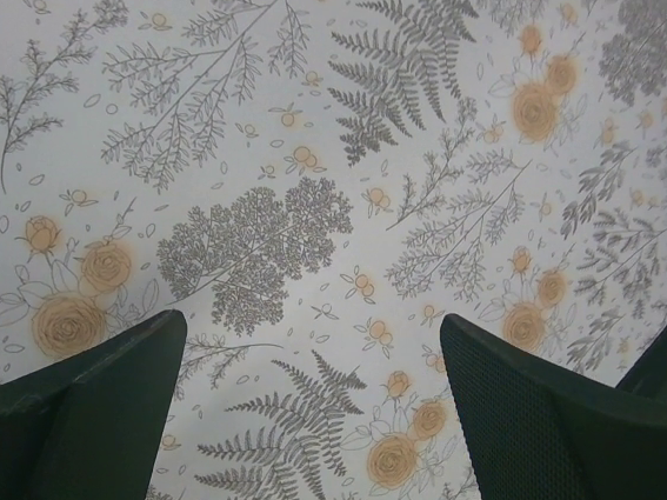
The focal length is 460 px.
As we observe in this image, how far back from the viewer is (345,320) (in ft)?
1.050

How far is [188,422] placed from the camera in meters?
0.284

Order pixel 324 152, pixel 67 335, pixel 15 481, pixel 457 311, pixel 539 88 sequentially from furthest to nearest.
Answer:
pixel 539 88 > pixel 457 311 > pixel 324 152 > pixel 67 335 > pixel 15 481

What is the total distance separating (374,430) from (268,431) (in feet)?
0.255

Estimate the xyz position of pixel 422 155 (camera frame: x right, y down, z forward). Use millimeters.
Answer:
(64, -68, 339)

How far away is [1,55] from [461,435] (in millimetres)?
393

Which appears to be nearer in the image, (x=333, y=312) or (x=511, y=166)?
(x=333, y=312)

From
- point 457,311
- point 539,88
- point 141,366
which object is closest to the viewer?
point 141,366

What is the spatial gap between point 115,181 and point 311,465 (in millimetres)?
225

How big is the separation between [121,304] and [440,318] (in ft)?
0.725

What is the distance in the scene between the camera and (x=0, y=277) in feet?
0.818

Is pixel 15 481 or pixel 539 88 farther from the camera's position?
pixel 539 88

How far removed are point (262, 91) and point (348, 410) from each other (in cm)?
22.3

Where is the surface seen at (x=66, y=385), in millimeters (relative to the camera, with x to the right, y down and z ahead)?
(-50, 25, 82)

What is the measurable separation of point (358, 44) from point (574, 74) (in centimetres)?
19.1

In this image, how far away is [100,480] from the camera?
3.52 inches

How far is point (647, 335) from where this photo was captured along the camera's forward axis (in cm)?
41.9

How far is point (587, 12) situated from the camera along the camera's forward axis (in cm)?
39.0

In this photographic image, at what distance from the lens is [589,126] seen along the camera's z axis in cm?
39.3

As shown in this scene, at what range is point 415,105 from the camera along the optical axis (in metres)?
0.337

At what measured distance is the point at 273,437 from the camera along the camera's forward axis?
0.303 meters

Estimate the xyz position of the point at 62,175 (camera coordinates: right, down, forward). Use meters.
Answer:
(-0.157, -0.043, 0.260)

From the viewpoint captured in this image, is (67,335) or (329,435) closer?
(67,335)
